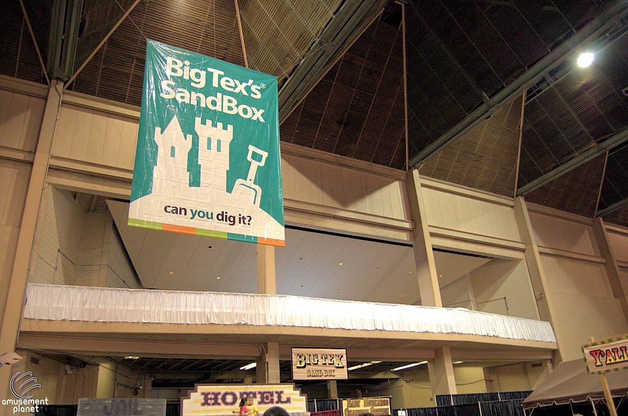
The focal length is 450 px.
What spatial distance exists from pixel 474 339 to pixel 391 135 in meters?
10.7

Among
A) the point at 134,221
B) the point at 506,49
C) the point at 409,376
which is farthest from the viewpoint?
the point at 409,376

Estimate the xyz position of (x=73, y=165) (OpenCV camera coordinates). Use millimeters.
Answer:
(-8808, -1560, 16438)

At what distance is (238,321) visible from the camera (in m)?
15.6

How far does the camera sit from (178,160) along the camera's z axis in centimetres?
1071

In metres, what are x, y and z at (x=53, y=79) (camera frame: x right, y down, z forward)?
(-9.78, -4.83, 16.88)

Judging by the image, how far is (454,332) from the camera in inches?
762

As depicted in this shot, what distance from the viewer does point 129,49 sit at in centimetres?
1739

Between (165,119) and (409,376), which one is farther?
(409,376)

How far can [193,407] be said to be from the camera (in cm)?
1194

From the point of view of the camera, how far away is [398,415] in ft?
51.0

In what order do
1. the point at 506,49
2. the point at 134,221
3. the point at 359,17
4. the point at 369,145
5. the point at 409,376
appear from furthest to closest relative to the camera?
the point at 409,376, the point at 369,145, the point at 506,49, the point at 359,17, the point at 134,221

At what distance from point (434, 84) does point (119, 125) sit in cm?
1426

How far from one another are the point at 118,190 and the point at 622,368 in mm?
16231

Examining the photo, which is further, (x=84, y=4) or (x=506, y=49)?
(x=506, y=49)

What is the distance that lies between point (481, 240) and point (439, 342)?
7.77 metres

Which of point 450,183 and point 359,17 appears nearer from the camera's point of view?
point 359,17

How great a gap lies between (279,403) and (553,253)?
21073 mm

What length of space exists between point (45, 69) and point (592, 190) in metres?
30.7

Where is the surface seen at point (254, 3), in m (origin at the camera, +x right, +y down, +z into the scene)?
(-2.25, -7.75, 17.08)

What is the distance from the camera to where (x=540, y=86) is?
23297 millimetres

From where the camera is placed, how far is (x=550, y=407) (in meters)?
14.7

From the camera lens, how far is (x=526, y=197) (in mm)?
27734
